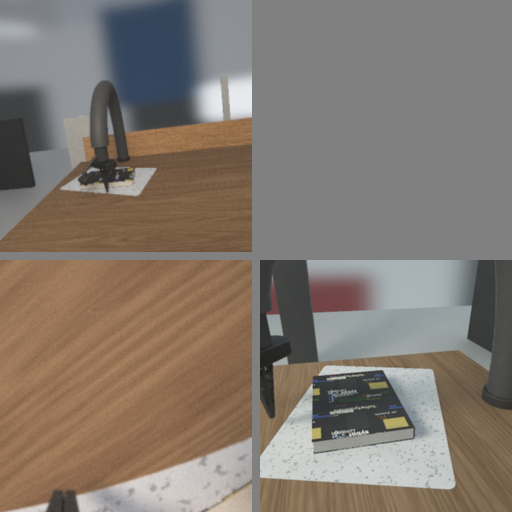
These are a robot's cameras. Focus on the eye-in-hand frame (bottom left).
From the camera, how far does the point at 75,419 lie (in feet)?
0.342

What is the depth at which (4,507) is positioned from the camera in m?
0.119

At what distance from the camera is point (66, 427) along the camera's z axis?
0.345 ft

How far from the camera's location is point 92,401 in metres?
0.102

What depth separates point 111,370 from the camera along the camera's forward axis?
0.099 meters

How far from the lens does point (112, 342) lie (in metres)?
0.095

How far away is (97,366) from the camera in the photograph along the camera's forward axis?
9.7cm
